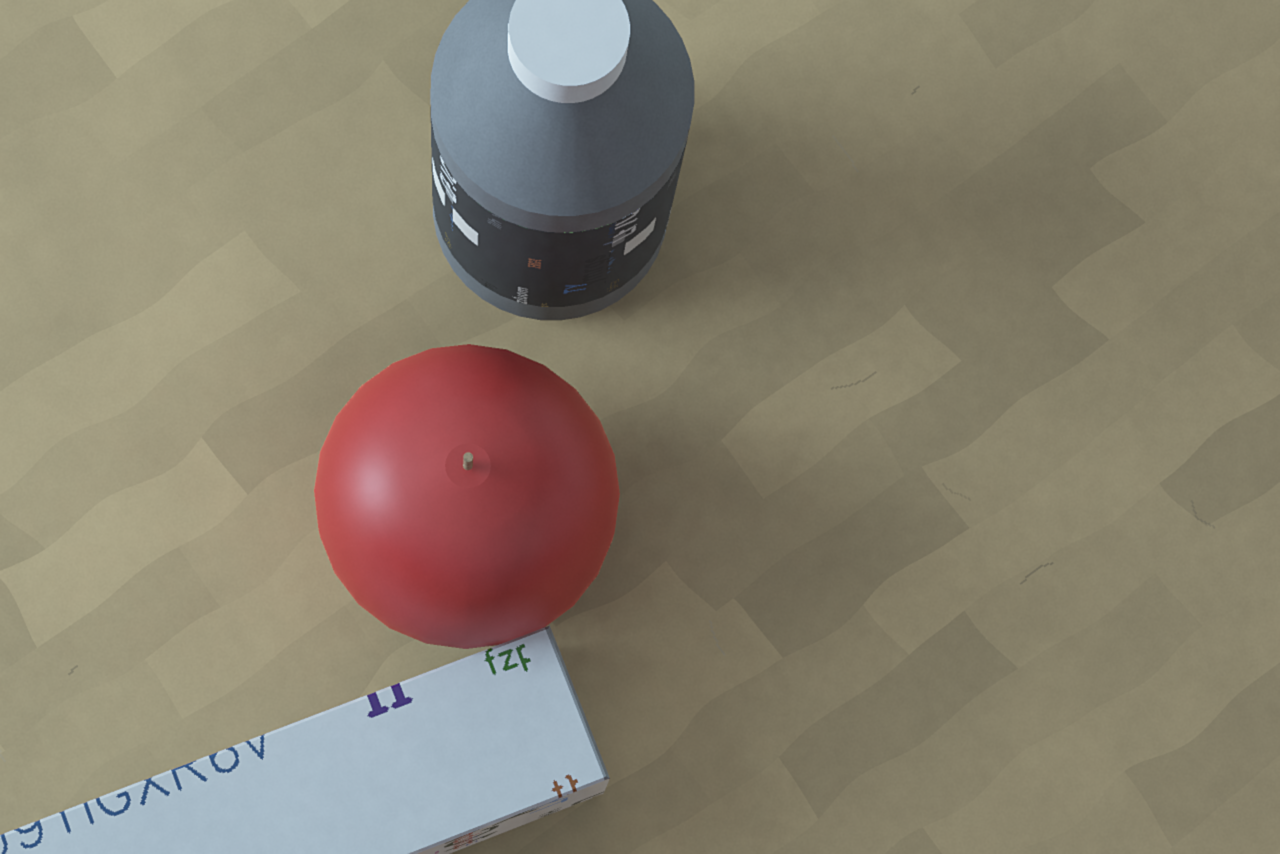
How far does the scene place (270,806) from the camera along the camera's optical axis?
2.708 ft

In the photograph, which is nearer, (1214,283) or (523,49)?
(523,49)

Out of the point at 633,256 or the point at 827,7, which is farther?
the point at 827,7

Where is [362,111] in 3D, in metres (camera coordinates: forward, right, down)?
(0.911, -0.082, -0.093)

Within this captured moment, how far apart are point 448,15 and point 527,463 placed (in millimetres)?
172

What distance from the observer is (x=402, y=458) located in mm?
812

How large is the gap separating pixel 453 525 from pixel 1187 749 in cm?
22.8

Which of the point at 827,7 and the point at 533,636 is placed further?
the point at 827,7

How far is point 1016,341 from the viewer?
0.907 metres

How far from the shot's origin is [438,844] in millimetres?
826

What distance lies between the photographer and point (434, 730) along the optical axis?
2.732ft

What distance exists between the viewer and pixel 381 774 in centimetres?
82.9

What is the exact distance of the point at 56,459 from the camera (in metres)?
0.882

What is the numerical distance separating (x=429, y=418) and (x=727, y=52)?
174 mm

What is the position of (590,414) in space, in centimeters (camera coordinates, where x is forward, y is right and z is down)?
(83.8, -1.3, -0.3)

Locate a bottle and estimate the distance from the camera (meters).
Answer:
(557,149), 0.785 meters

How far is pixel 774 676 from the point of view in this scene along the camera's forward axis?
0.880m

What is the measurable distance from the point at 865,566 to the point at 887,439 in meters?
0.038
